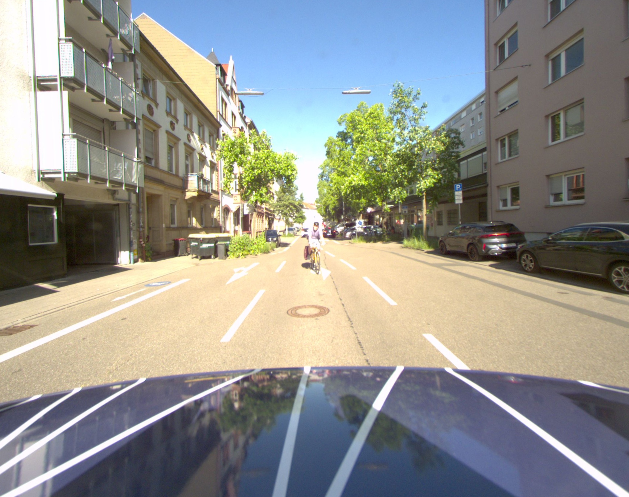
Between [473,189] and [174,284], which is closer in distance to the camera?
[174,284]

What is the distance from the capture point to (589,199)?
1092 cm

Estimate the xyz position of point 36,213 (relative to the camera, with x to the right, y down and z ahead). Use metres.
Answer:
(-8.49, -1.07, 8.10)

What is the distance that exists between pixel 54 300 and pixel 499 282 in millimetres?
11970

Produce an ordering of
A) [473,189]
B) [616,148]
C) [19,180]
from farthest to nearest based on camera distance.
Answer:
[473,189]
[616,148]
[19,180]

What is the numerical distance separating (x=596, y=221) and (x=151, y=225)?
20.2 m

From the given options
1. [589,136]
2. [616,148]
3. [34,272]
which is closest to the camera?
[34,272]

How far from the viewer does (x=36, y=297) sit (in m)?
7.19

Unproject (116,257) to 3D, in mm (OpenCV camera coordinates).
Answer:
(-8837, 389, 12087)

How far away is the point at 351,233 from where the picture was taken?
30.0 meters

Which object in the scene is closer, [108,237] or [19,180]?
[19,180]

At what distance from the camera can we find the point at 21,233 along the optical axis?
25.0 feet

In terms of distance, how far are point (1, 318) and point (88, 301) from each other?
1.50 meters

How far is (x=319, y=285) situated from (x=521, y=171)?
13.3 meters

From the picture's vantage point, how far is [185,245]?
15.7 metres

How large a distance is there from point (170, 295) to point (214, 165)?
60.7ft

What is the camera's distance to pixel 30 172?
304 inches

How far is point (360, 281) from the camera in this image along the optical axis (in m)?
8.36

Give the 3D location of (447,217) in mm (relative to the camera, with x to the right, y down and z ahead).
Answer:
(12801, -3055, 26712)

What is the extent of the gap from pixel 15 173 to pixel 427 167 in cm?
1828

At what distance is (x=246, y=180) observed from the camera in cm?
1899

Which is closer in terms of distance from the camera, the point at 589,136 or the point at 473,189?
the point at 589,136

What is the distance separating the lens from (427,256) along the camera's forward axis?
580 inches
